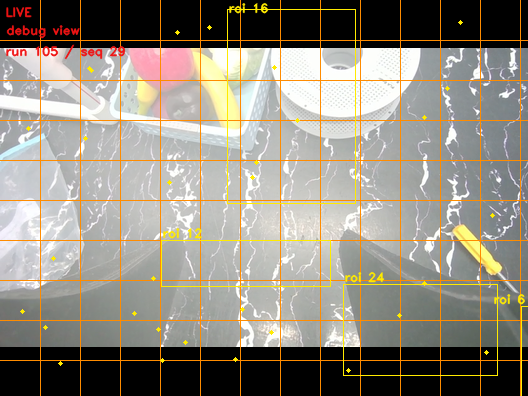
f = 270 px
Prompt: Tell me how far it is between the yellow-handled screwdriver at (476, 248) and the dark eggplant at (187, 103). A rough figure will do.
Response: The dark eggplant at (187, 103) lies at a distance from the yellow-handled screwdriver at (476, 248) of about 42 centimetres.

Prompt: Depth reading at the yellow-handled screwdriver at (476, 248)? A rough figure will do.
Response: The depth of the yellow-handled screwdriver at (476, 248) is 34 centimetres.

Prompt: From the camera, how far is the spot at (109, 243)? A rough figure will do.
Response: The spot at (109, 243) appears at a camera distance of 43 centimetres.

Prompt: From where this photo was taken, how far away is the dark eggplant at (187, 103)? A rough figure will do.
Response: The distance between the lens and the dark eggplant at (187, 103) is 36 centimetres.

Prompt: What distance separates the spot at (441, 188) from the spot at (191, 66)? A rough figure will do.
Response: The distance from the spot at (441, 188) to the spot at (191, 66) is 38 centimetres.

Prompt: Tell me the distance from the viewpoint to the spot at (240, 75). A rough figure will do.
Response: Measured from the camera, the spot at (240, 75) is 41 centimetres away.

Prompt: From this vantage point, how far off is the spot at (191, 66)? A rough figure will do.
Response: The spot at (191, 66) lies at roughly 35 centimetres from the camera.

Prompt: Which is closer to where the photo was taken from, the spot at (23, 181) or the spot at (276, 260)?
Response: Of the spot at (23, 181) and the spot at (276, 260), the camera is closer to the spot at (276, 260).

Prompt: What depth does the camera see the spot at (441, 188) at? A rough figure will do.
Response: Looking through the camera, the spot at (441, 188) is about 37 centimetres away.

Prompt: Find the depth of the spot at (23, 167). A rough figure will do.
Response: The depth at the spot at (23, 167) is 49 centimetres.

